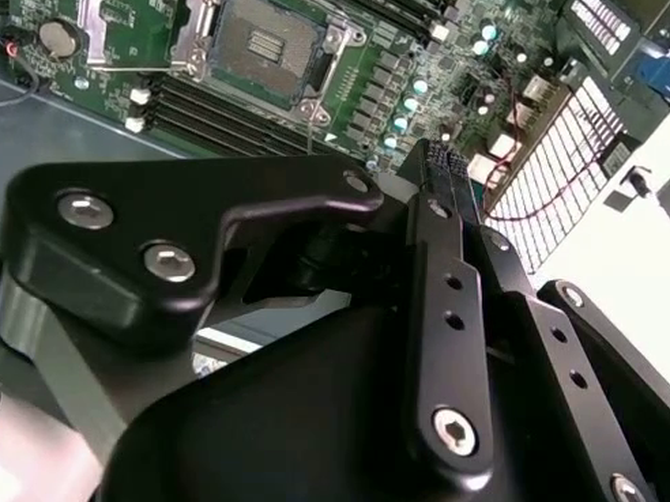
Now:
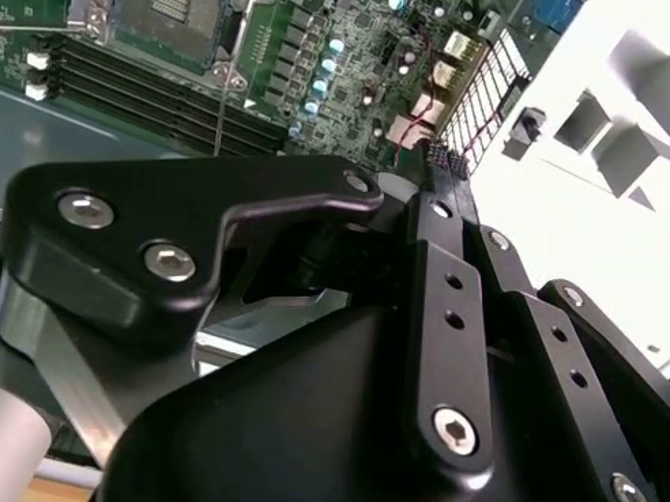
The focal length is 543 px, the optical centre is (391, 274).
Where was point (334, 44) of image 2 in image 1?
[418, 85]
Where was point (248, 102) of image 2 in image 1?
[329, 136]
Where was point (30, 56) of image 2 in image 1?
[134, 92]
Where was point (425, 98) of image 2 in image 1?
[506, 139]
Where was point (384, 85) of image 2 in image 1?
[461, 122]
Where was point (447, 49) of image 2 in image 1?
[527, 92]
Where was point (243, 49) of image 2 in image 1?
[330, 88]
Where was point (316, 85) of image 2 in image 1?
[397, 122]
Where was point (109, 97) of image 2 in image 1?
[199, 129]
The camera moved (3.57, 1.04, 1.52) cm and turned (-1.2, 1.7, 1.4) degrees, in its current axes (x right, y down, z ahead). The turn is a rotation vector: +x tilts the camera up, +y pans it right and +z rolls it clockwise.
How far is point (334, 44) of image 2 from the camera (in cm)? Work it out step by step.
In image 1: (418, 85)
Lens distortion: small
Corrected for the turn = (418, 85) rotated by (1.2, -1.7, -1.4) degrees = (397, 72)
Parallax in x = 397 - 334 = 63 px
Pixels from centre = 397 - 391 = 6 px
Depth = (focal length * move right - pixels from centre * move ahead) / parallax = (543 * 3.57 - 6 * 1.52) / 63 = (1938.51 - 9.12) / 63 = 1929.39 / 63 = 30.6 cm
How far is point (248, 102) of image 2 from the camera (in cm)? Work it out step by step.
In image 1: (329, 136)
Lens distortion: small
Corrected for the turn = (329, 136) rotated by (1.2, -1.7, -1.4) degrees = (309, 125)
Parallax in x = 309 - 248 = 61 px
Pixels from centre = 309 - 391 = -82 px
Depth = (focal length * move right - pixels from centre * move ahead) / parallax = (543 * 3.57 - (-82) * 1.52) / 61 = (1938.51 - (-124.64)) / 61 = 2063.15 / 61 = 33.8 cm
